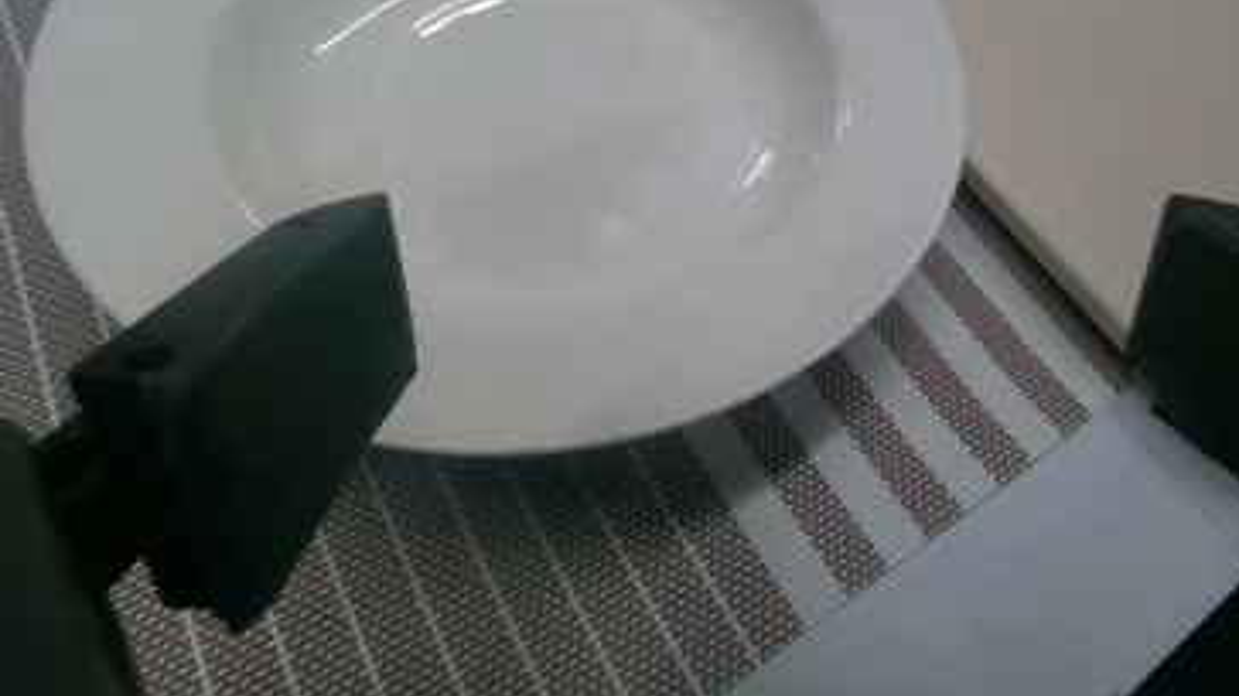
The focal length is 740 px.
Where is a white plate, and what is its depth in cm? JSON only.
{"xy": [510, 138], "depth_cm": 19.8}
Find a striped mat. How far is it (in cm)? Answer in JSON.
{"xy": [564, 564], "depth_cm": 15.3}
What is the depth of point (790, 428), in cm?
17.5
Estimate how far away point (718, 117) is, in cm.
21.0
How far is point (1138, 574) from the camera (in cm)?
16.9
